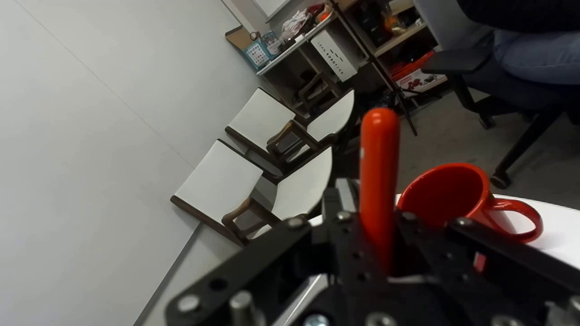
Query: Could you check which is nearer to the camera, point (x=264, y=48) or point (x=147, y=131)?
Result: Point (x=147, y=131)
Query: please estimate depth for point (x=471, y=310)
Result: Approximately 0.08 metres
Query: Give me the direct distance from point (x=27, y=204) to point (x=471, y=310).
Result: Approximately 1.50 metres
Query: What distance separates point (x=485, y=54) from the camera?
Result: Approximately 1.01 metres
Query: What's the camera's distance to point (x=323, y=121)?
Result: Approximately 2.17 metres
Query: How much deeper does point (x=27, y=204) sit in the image than point (x=361, y=286)?
Result: Approximately 1.12 metres
Query: Based on this photo, what's the distance between point (x=485, y=54) and point (x=323, y=121)?
Result: Approximately 1.21 metres
Query: Could you work out the distance between point (x=147, y=131) and point (x=361, y=286)?
Result: Approximately 1.77 metres
